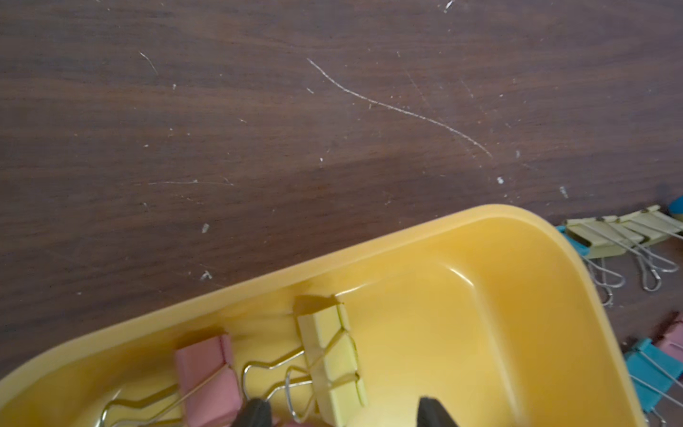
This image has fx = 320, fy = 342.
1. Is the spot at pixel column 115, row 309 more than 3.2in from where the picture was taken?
yes
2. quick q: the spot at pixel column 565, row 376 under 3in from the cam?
no
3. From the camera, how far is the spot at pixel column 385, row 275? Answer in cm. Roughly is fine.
19
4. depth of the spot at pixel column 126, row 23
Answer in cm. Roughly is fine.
18
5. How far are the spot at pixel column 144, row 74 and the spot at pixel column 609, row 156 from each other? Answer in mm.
349
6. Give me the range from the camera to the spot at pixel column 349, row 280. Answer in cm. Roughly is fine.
18
